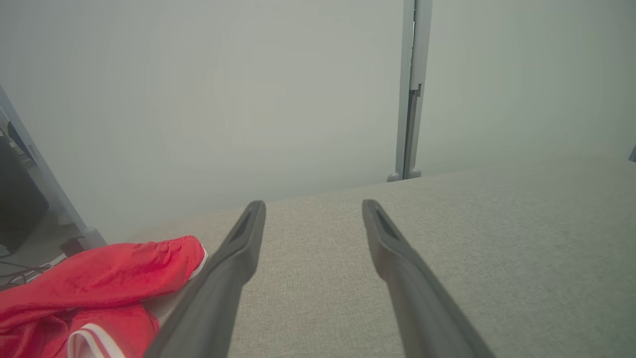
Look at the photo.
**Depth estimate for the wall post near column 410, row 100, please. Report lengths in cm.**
71.1 centimetres

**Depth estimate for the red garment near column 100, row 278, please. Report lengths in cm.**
24.1 centimetres

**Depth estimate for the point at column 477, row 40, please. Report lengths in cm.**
63.8 centimetres

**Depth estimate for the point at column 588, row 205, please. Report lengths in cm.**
35.5 centimetres

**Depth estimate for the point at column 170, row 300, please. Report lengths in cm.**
28.5 centimetres

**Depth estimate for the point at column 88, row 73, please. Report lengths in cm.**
52.9 centimetres

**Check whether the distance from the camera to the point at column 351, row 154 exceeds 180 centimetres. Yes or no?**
No

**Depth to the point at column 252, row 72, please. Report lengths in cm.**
59.6 centimetres

